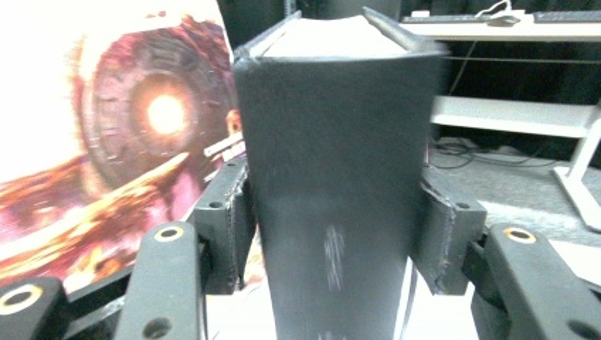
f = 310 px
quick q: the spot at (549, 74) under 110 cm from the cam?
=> Nope.
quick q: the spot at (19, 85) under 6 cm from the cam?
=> Nope.
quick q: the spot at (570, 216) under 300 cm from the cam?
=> Yep.
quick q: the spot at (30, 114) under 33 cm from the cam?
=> Yep.
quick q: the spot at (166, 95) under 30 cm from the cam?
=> Yep.
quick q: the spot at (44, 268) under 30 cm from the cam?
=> Yep.
